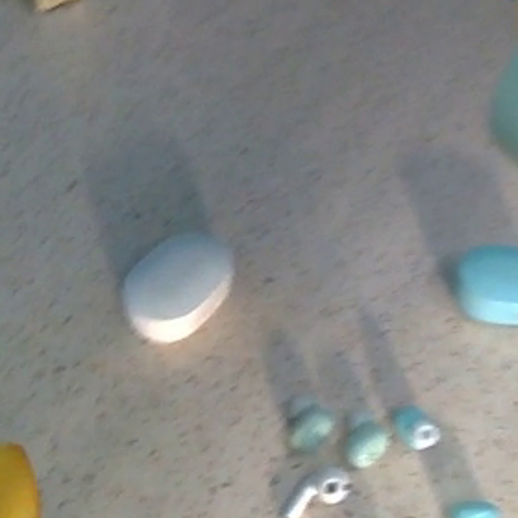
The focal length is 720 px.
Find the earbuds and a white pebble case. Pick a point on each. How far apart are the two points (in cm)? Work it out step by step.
Earbuds: at (333, 487), depth ≈ 30.6 cm
White pebble case: at (180, 289), depth ≈ 34.3 cm
Difference across the image ≈ 11.0 cm
Depth difference = 34.3 - 30.6 = 3.7 cm
Total distance = √(difference across the image² + depth difference²) = √(11.0² + 3.7²) = 11.6 cm
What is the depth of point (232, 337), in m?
0.36
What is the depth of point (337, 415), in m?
0.34
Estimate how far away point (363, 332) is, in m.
0.38
